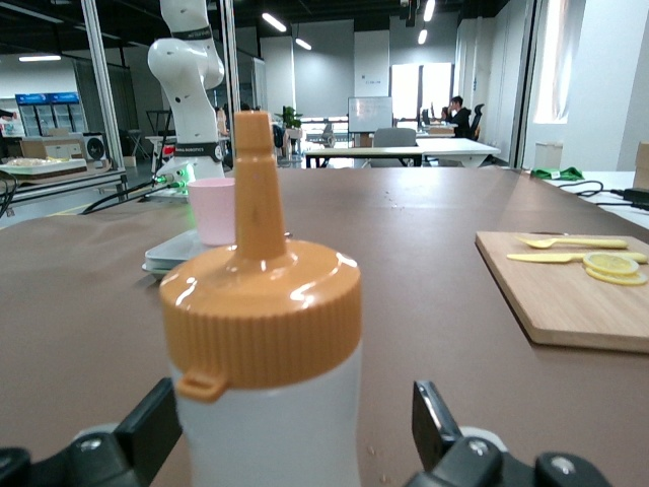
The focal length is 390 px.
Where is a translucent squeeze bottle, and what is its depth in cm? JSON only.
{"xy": [262, 309], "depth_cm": 8.2}
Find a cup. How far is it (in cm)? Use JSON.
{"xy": [210, 193], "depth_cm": 49.5}
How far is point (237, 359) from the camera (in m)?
0.083
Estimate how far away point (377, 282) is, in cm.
50.0
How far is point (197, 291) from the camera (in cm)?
8.8
